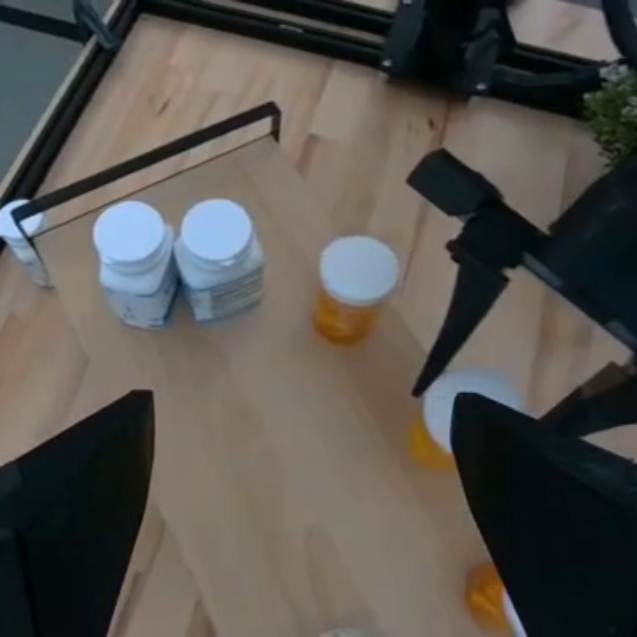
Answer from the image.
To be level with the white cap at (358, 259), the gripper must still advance 222 mm.
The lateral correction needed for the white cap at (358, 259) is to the right.
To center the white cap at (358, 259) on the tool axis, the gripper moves 43 mm to the right and 21 mm down.
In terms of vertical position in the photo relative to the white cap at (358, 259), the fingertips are further down.
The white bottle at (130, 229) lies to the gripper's left.
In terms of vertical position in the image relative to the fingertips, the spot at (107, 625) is further down.
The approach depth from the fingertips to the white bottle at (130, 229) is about 215 mm.
